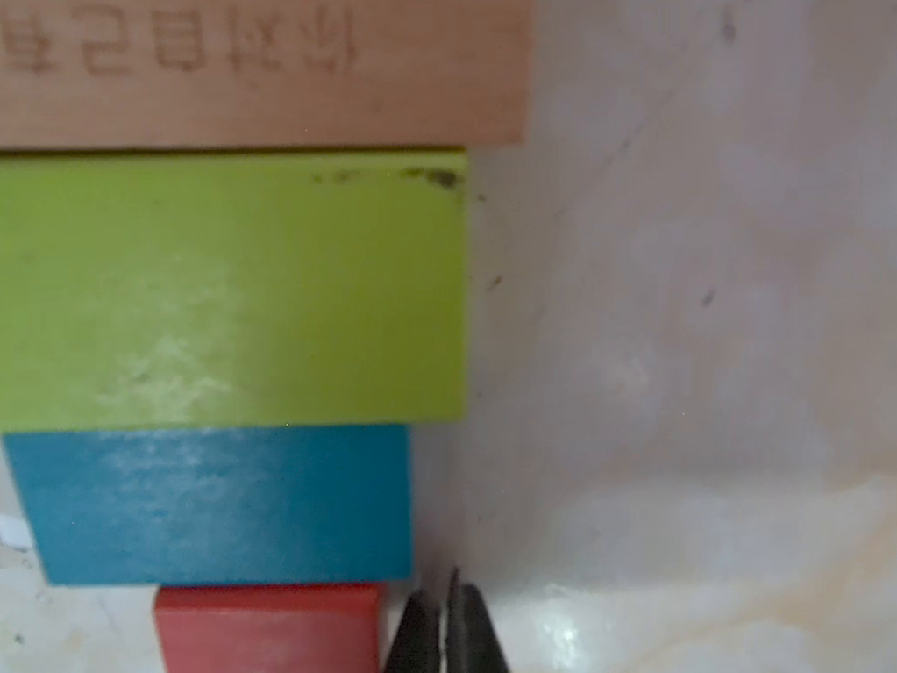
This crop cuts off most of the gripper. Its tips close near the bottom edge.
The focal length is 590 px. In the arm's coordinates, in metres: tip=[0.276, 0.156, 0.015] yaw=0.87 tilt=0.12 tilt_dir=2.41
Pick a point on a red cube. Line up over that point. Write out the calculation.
Red cube: pixel (271, 654)
Where the gripper would land: (446, 598)
Offset right in the picture ≈ -0.023 m
Offset up in the picture ≈ 0.009 m, after correcting for the viewing angle (in raw pixels, the point is below the landing spot)
Picture right, in the arm's axes = (cos(yaw), sin(yaw)) = (cos(0.87), sin(0.87)) = (0.645, 0.764)
Picture up, in the arm's axes = (-sin(yaw), cos(yaw)) = (-0.764, 0.645)
Move = offset right × picture right + offset up × picture up = -0.023 × (0.645, 0.764) + 0.009 × (-0.764, 0.645) = (-0.022, -0.012) m
Target = tip + move = (0.276, 0.156) + (-0.022, -0.012) = (0.254, 0.144) m
Distance to move = √((-0.022)² + (-0.012)²) = 0.025 m
Lined up already (within 0.02 m)? 0.025 ≥ 0.02, so no
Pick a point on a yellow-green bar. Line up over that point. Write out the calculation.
Yellow-green bar: pixel (131, 292)
Where the gripper would land: (446, 598)
Offset right in the picture ≈ -0.034 m
Offset up in the picture ≈ 0.058 m
Picture right, in the arm's axes = (cos(yaw), sin(yaw)) = (cos(0.87), sin(0.87)) = (0.645, 0.764)
Picture up, in the arm's axes = (-sin(yaw), cos(yaw)) = (-0.764, 0.645)
Move = offset right × picture right + offset up × picture up = -0.034 × (0.645, 0.764) + 0.058 × (-0.764, 0.645) = (-0.066, 0.011) m
Target = tip + move = (0.276, 0.156) + (-0.066, 0.011) = (0.210, 0.167) m
Distance to move = √((-0.066)² + 0.011²) = 0.067 m
Lined up already (within 0.02 m)? 0.067 ≥ 0.02, so no
